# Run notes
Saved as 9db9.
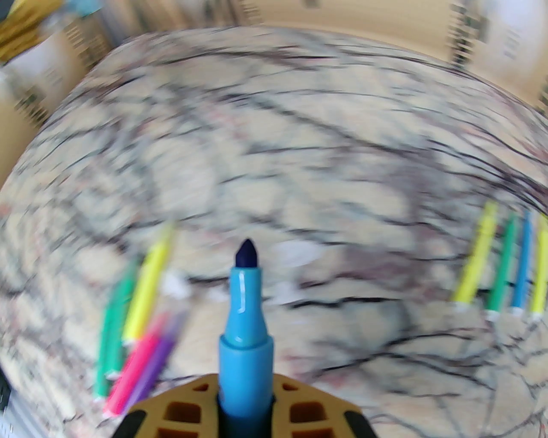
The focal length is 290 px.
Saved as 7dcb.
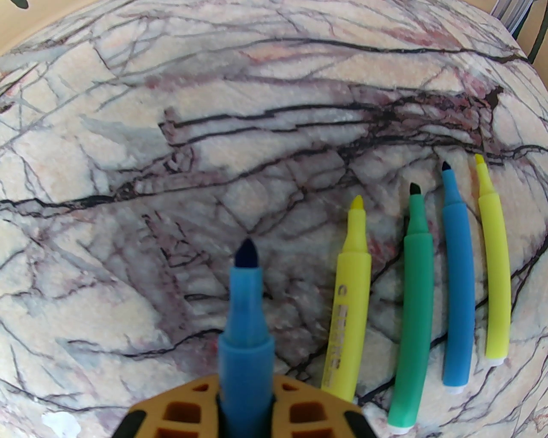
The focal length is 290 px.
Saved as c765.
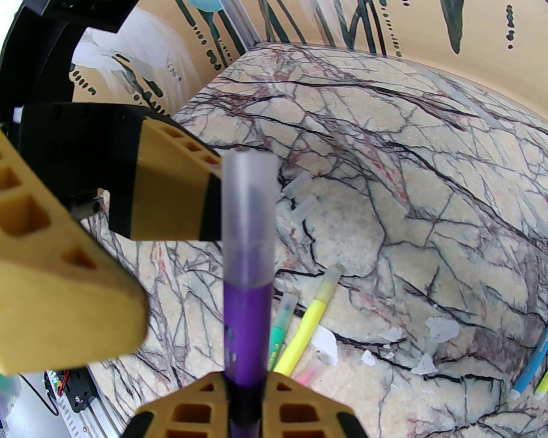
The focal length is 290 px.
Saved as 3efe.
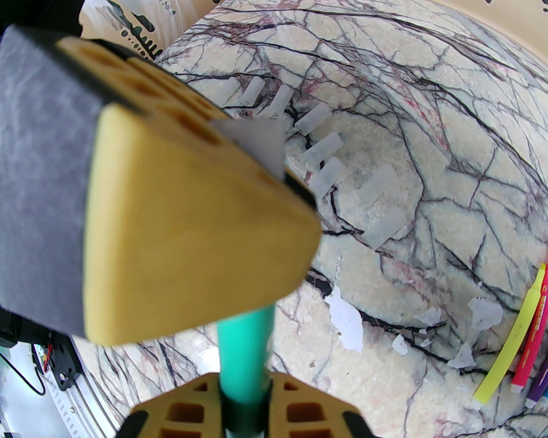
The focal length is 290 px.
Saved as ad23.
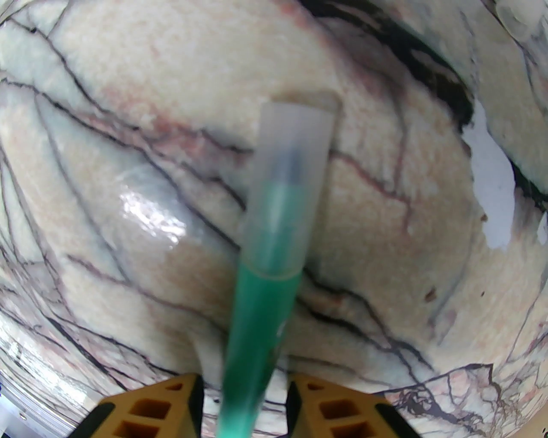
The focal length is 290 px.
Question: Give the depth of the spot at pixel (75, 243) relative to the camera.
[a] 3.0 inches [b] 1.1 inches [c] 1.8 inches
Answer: [a]

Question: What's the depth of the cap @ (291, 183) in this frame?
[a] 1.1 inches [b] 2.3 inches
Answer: [b]

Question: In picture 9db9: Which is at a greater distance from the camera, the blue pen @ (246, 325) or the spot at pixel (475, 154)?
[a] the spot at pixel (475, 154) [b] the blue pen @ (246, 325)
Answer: [a]

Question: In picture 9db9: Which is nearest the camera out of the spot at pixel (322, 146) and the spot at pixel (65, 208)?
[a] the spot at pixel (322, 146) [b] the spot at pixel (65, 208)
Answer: [a]

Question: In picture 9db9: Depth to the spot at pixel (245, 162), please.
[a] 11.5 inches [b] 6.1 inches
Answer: [a]

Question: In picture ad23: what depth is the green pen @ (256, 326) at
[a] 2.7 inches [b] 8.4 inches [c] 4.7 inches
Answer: [a]

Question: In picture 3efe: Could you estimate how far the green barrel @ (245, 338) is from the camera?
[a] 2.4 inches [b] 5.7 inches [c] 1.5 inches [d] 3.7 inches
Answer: [a]

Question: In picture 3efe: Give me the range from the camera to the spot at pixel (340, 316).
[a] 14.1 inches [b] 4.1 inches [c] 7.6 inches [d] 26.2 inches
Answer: [c]

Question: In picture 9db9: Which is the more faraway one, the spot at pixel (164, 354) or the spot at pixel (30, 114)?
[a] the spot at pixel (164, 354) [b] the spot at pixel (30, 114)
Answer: [b]

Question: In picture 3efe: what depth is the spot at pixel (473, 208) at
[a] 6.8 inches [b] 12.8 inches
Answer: [a]

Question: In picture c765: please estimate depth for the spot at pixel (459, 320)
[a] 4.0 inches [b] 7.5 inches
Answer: [b]

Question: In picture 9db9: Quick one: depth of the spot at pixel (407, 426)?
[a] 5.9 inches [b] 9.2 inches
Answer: [a]

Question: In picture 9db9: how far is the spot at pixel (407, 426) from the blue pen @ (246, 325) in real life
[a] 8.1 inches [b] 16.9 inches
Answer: [a]

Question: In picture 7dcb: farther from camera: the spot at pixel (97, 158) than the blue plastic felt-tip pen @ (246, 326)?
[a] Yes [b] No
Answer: [a]

